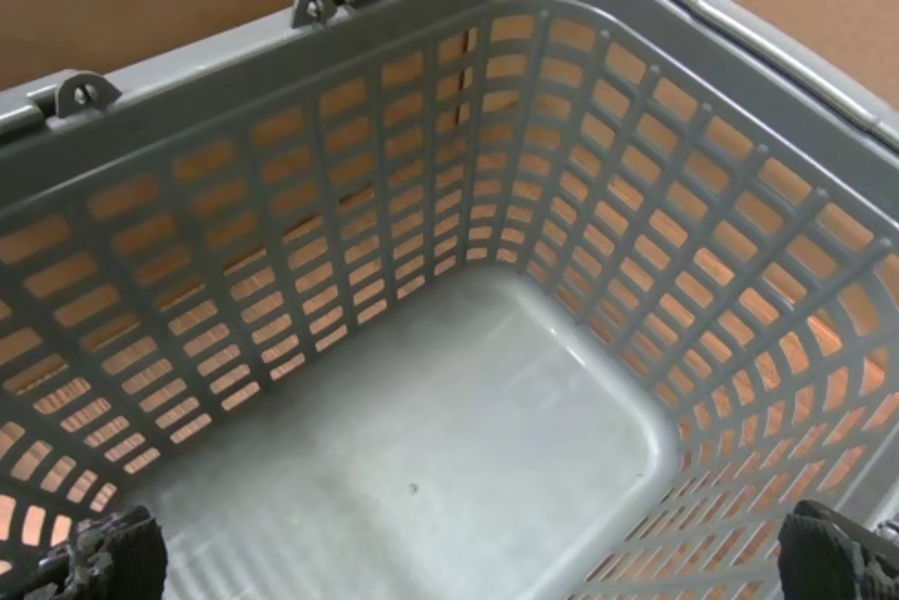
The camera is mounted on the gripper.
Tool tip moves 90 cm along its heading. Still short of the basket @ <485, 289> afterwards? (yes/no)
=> no
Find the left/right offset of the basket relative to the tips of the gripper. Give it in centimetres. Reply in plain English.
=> 0.9 cm right, roughly.
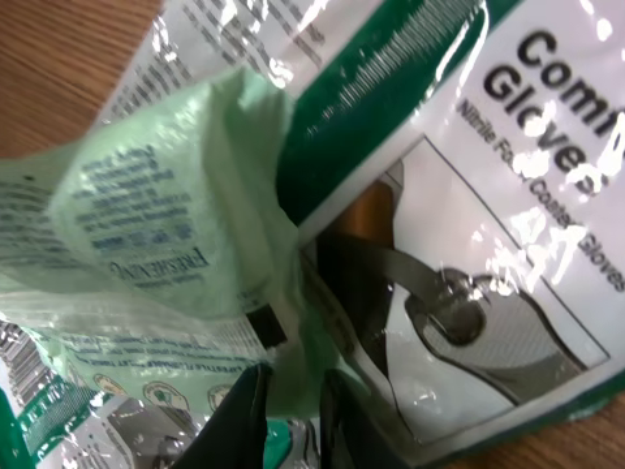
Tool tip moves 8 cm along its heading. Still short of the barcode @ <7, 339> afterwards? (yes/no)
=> no
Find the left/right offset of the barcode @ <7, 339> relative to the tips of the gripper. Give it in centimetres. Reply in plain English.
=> 11.4 cm left, roughly.
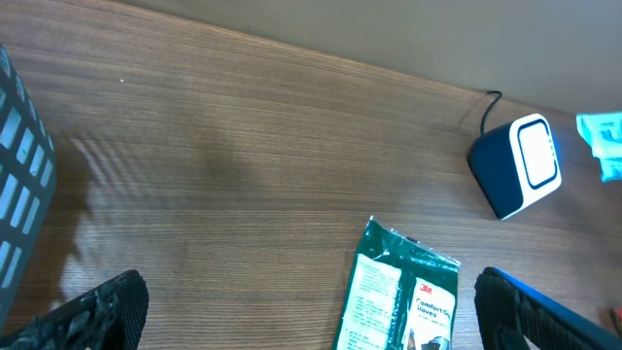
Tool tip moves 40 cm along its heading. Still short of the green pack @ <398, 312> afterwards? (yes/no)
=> no
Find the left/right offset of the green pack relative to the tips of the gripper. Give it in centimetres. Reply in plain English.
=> 9.2 cm right, roughly.
